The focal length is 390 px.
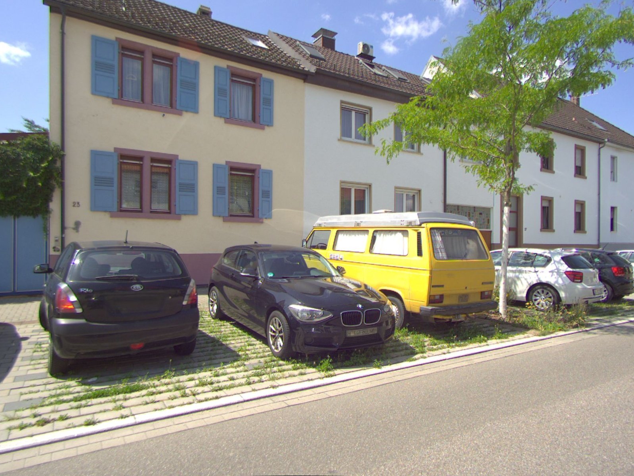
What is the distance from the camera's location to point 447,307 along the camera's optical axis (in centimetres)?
640

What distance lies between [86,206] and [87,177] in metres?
0.72

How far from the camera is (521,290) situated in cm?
977

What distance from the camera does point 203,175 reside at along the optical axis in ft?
38.2

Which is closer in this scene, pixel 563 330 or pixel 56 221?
pixel 563 330

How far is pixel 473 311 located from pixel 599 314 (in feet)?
13.2

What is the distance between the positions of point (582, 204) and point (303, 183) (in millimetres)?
19054

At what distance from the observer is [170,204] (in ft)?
36.5

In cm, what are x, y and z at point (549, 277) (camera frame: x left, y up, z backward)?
(-539, -88, -929)

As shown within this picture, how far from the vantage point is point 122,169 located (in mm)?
10961

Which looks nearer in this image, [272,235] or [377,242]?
[377,242]

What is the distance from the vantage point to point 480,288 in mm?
6970

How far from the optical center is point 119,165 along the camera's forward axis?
35.7ft

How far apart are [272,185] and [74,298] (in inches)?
364

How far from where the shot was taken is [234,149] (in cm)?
1221

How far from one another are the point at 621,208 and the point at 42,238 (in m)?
31.4

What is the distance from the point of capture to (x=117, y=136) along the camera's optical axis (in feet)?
34.0

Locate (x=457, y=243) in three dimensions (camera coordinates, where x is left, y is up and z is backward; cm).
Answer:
(-270, -11, -763)

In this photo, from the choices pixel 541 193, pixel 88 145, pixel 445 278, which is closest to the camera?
pixel 445 278

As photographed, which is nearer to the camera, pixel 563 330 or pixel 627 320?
pixel 563 330

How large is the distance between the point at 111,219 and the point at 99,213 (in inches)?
12.8

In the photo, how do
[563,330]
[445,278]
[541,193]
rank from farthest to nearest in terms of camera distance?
[541,193] > [563,330] > [445,278]

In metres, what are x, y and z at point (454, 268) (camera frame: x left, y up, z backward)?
(-2.27, -0.49, -6.56)
